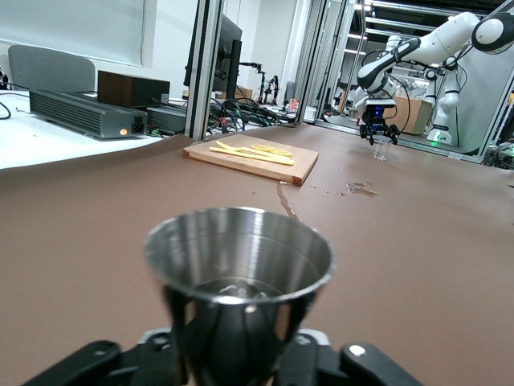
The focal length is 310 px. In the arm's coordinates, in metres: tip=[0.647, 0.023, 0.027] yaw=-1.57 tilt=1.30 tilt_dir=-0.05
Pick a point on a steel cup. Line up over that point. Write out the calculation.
Steel cup: at (238, 277)
Spot straight below the gripper: (230, 370)
Error right in the image ~ -0.005 m, ignoring height (the point only appears right of the landing spot because of the viewpoint)
Error up in the image ~ -0.028 m, ignoring height (the point only appears above the landing spot because of the viewpoint)
Image right, in the arm's axes = (cos(yaw), sin(yaw)) = (cos(-1.57), sin(-1.57)) = (0.001, -1.000)
Image up, in the arm's axes = (-sin(yaw), cos(yaw)) = (1.000, 0.001)
Move = error right * image right + error up * image up = -0.005 * (0.001, -1.000) + (-0.028) * (1.000, 0.001) = (-0.028, 0.005) m
New position = tip + move = (0.647, 0.023) + (-0.028, 0.005) = (0.619, 0.028) m
Length of the move = sqrt((-0.028)**2 + 0.005**2) = 0.028 m
Already lined up (within 0.02 m)? 0.028 >= 0.02, so no
